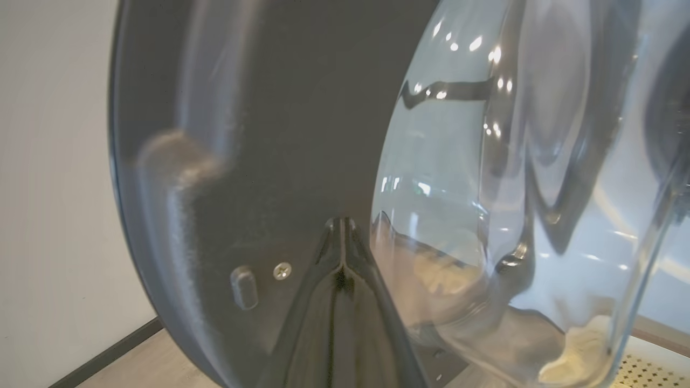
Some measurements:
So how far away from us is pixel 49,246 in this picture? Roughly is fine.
approximately 48 cm
